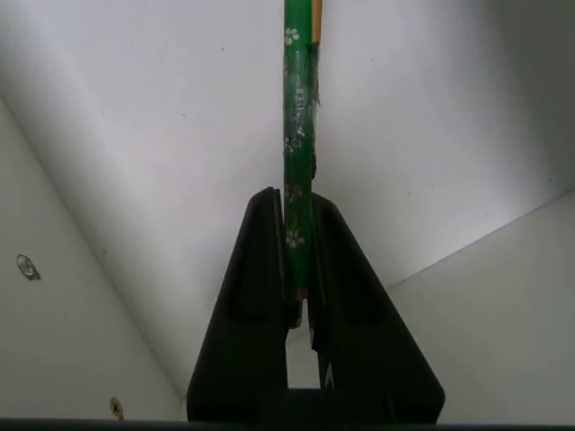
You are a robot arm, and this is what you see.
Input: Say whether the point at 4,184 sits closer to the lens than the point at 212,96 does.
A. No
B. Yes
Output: B.
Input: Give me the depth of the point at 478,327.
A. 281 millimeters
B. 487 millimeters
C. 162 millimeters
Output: C.
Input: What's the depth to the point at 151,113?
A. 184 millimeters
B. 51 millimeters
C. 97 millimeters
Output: A.
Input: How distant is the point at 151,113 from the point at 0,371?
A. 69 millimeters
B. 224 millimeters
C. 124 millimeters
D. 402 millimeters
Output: C.
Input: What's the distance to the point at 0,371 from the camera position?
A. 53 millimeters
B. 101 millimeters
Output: B.
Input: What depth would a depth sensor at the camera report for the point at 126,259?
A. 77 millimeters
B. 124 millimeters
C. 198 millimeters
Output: C.
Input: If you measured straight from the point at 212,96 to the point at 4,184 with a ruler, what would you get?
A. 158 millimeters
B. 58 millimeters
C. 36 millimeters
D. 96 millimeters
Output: D.
